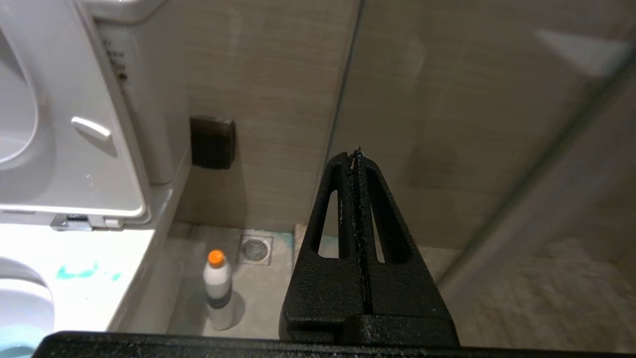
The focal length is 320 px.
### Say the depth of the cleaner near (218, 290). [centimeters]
68.1 cm

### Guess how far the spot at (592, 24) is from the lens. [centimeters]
61.1 cm

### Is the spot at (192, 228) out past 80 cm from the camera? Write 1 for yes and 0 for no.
1

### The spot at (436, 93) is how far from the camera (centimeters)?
70.6 cm

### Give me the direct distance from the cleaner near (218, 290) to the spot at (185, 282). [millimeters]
269 mm

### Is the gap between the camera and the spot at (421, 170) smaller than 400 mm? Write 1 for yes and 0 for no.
0

